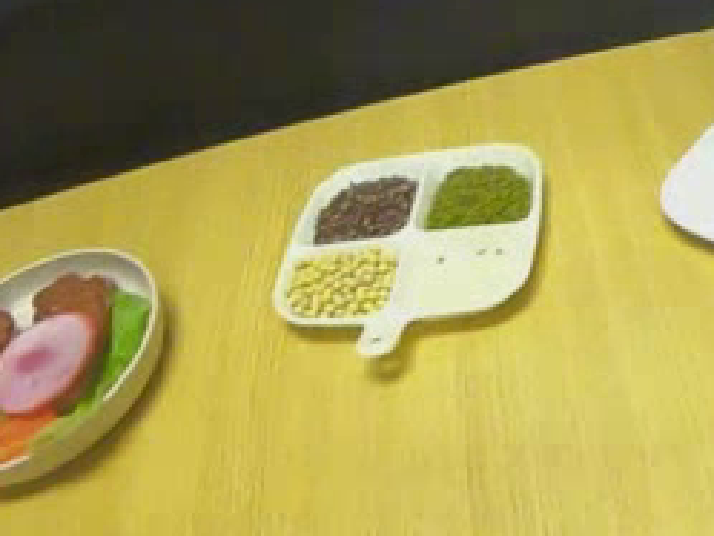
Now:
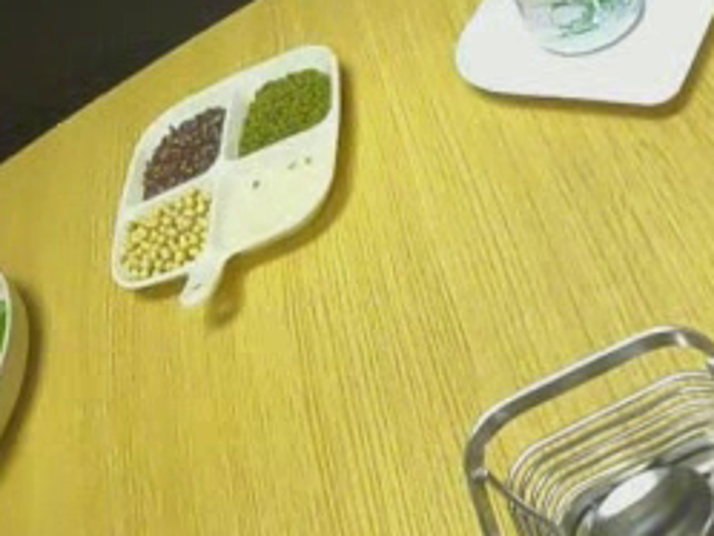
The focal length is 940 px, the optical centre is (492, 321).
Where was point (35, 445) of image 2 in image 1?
[147, 447]
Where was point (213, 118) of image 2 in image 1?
[401, 186]
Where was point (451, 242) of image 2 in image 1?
[636, 356]
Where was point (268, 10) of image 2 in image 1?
[463, 98]
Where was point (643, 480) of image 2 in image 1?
out of view
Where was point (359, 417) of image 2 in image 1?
[523, 494]
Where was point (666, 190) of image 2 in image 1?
out of view
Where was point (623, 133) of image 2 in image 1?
out of view
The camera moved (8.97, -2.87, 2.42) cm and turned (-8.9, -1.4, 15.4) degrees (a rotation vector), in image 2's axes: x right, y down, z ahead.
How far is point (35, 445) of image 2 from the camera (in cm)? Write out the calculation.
Same point in image 1: (147, 447)
Lens distortion: too large to triangulate
Estimated depth ≈ 45.4 cm
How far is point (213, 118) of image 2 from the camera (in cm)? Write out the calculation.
Same point in image 1: (401, 186)
Lens distortion: too large to triangulate
Estimated depth ≈ 53.1 cm
